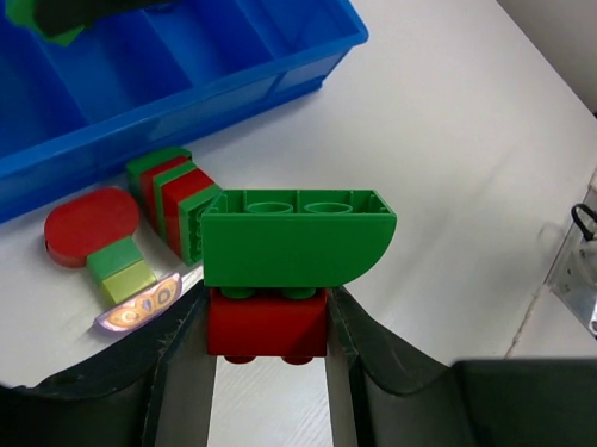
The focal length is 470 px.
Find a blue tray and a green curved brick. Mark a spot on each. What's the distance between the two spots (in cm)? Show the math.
Blue tray: at (153, 78), depth ≈ 38.8 cm
Green curved brick: at (296, 247), depth ≈ 11.5 cm
Gap in the image plane ≈ 17.7 cm
Depth gap = 38.8 − 11.5 = 27.3 cm
Distance = √(gap in the image plane² + depth gap²) = √(17.7² + 27.3²) = 32.5 cm
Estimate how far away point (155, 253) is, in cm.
35.6
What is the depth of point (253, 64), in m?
0.411
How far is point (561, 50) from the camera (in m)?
0.732
